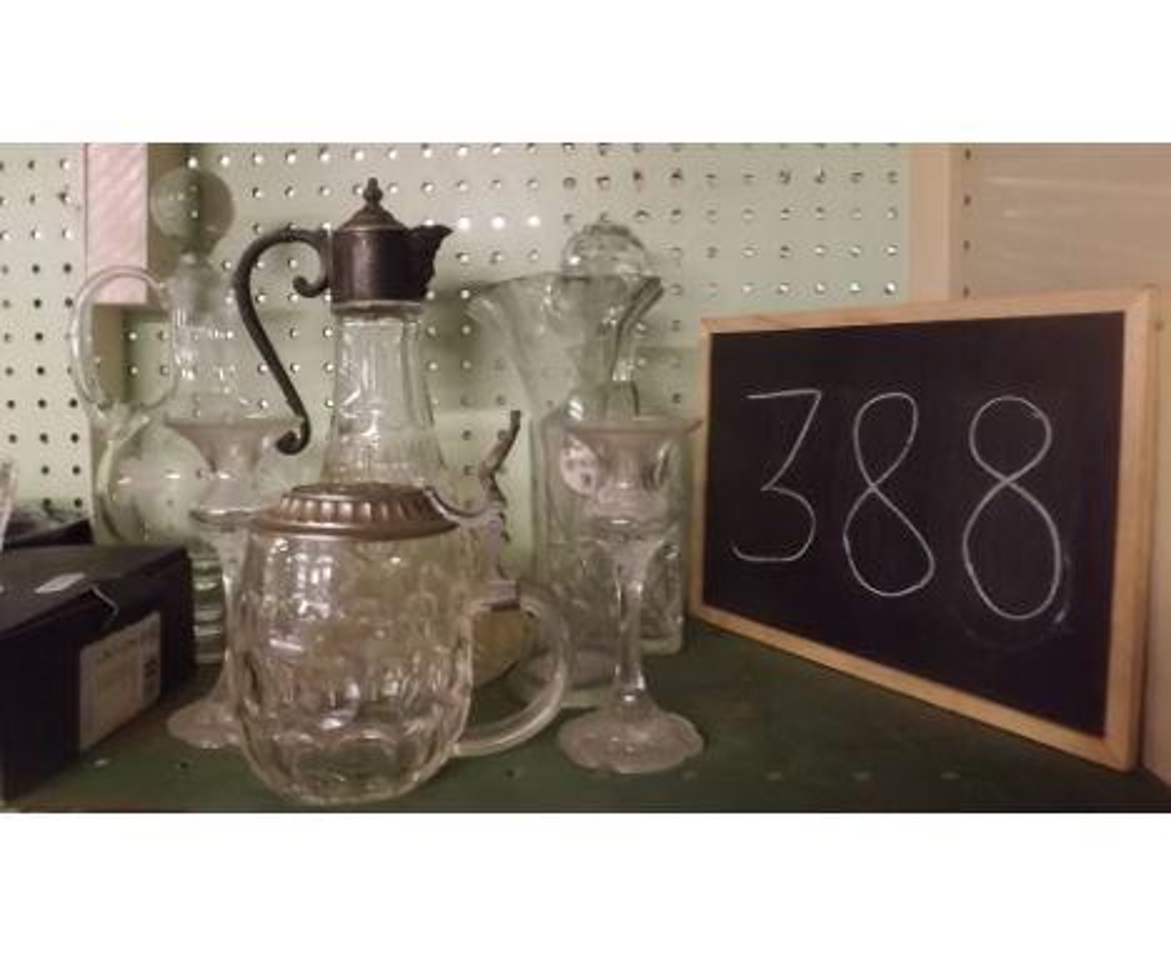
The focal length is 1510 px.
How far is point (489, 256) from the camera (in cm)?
97.0
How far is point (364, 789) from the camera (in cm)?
69.3
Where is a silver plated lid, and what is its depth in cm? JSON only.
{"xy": [356, 511], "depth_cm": 67.8}
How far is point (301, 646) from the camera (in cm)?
70.6
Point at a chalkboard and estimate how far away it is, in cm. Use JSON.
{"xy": [942, 501], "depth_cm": 79.7}
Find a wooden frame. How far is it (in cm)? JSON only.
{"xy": [1124, 519], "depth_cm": 71.1}
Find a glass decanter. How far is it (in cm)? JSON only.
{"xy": [374, 366], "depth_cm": 86.1}
